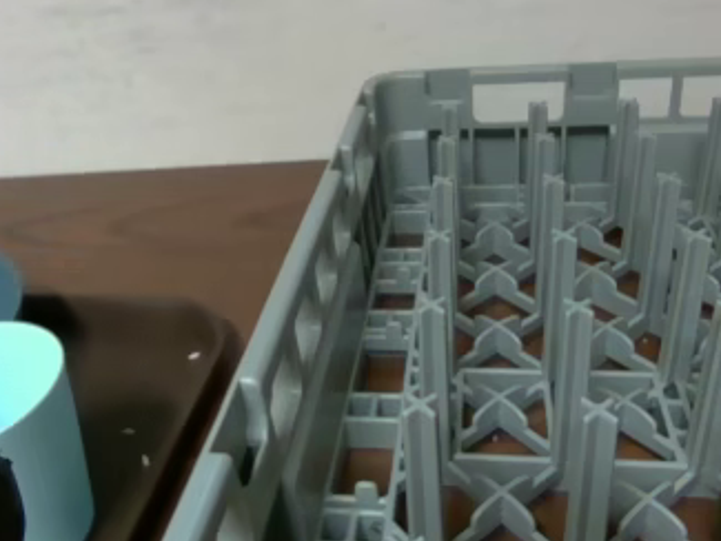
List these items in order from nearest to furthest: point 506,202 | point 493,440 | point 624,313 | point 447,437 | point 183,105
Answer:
point 447,437 < point 493,440 < point 624,313 < point 506,202 < point 183,105

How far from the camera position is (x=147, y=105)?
1.994ft

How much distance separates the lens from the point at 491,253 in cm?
45.6

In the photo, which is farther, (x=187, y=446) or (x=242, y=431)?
(x=187, y=446)

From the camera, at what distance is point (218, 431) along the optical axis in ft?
0.691

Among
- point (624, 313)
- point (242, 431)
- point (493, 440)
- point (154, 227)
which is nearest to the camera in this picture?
point (242, 431)

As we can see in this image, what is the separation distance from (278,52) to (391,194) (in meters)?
0.171

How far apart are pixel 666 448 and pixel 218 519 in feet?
0.647

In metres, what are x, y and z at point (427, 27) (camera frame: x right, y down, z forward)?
(0.052, -0.188, 0.553)

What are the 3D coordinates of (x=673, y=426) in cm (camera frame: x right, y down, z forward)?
(13.2, 6.6, 30.5)

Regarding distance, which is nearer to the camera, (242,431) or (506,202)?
(242,431)

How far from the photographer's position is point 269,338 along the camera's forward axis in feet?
0.806

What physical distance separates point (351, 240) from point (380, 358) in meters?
0.064

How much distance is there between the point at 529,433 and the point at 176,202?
0.367 metres

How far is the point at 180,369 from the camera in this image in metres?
0.391

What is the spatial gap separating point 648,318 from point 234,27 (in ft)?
1.259

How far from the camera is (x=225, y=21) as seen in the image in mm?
565

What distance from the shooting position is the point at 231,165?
63.0cm

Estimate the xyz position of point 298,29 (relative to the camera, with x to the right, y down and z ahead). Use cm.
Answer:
(-4.9, -19.0, 56.3)

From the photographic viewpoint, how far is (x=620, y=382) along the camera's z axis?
1.107ft

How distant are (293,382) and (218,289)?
8.03 inches

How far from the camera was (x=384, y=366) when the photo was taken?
1.235 feet

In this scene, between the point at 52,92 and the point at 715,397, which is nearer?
the point at 715,397
